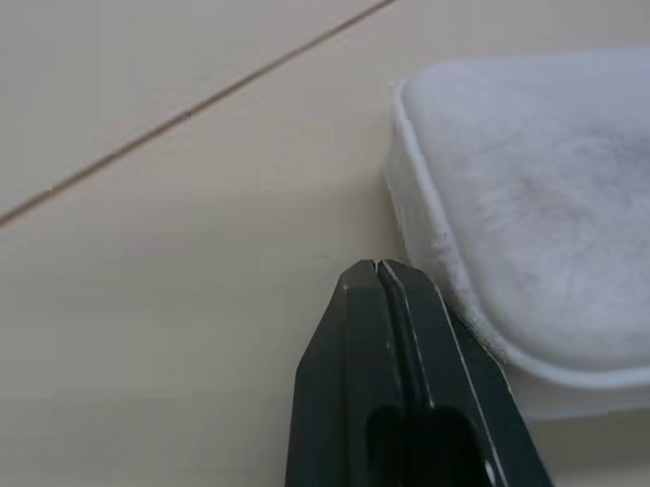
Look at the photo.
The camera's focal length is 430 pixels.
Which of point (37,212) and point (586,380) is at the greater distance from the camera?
Point (37,212)

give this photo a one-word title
closeup

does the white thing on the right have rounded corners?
yes, it does

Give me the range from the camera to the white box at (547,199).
7.8 cm

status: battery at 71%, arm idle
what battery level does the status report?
the battery is at 71%.

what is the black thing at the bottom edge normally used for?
it's a gripper, used for grabbing and holding objects.

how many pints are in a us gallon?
8 pints

